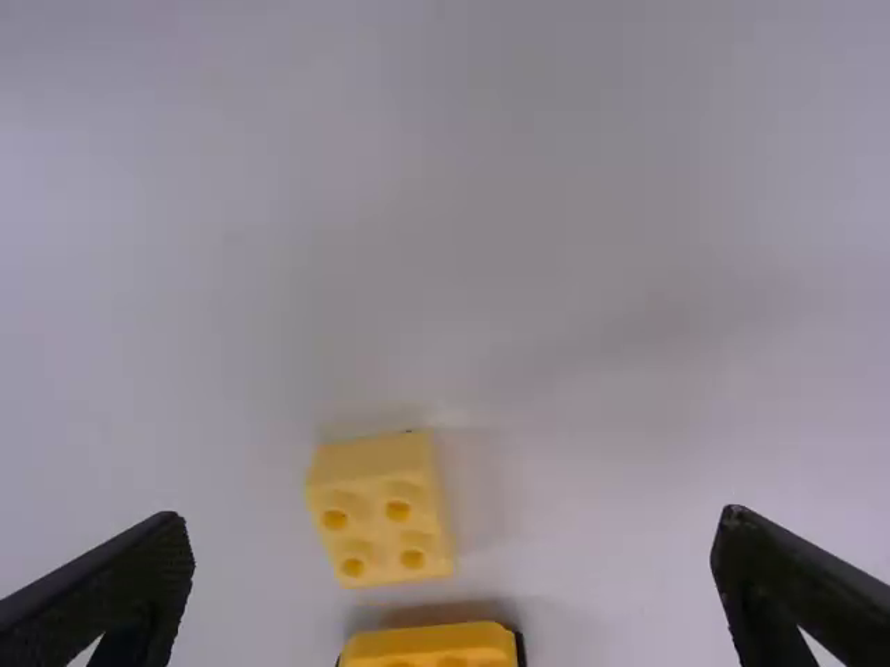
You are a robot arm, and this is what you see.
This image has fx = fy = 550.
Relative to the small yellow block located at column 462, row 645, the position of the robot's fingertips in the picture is higher.
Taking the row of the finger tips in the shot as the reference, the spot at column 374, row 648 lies below it.
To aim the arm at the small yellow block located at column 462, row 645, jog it 4 mm right and 73 mm down.
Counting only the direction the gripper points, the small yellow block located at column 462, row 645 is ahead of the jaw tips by 31 mm.
